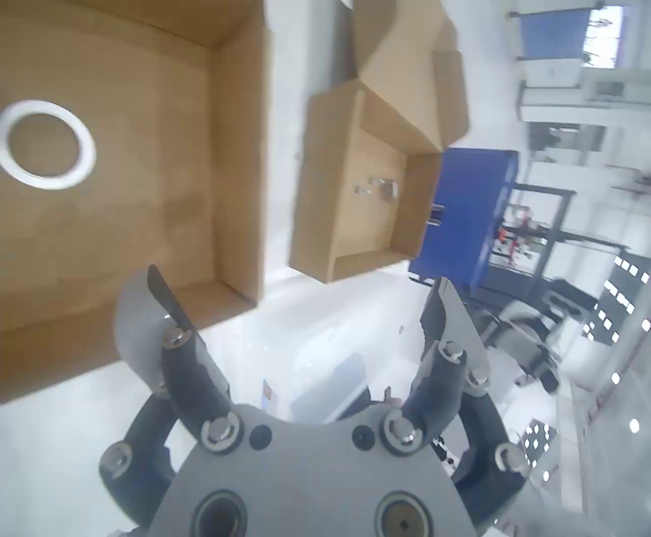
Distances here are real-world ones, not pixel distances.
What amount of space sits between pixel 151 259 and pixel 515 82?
664.2cm

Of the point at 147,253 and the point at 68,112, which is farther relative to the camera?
the point at 147,253

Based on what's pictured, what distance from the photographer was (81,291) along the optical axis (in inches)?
6.68

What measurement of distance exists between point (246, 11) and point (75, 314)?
0.248 metres

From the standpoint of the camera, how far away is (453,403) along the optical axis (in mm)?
64

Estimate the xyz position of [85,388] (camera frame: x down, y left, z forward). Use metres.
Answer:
(0.101, 0.193, 0.191)

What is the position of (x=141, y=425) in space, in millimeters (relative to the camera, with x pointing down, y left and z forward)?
(51, 57, 75)

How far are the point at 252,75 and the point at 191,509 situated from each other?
22.6cm

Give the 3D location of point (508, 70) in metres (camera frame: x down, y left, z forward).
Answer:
(-3.277, -3.211, 3.688)

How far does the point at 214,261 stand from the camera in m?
0.244

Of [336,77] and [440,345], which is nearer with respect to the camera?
[440,345]

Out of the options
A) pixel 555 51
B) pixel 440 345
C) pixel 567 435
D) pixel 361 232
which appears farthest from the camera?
pixel 567 435

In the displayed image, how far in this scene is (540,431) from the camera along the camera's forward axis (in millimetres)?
4922

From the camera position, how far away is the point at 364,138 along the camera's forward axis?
374mm

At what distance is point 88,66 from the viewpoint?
138 mm

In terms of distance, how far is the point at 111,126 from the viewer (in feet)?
0.517

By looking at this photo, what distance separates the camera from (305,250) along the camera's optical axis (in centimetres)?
30.8

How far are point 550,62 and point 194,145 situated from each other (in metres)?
6.446

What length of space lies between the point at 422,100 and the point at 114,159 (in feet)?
1.406

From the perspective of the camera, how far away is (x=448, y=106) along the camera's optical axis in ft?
1.473

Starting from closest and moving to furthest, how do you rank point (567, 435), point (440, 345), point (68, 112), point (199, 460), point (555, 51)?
1. point (199, 460)
2. point (440, 345)
3. point (68, 112)
4. point (555, 51)
5. point (567, 435)
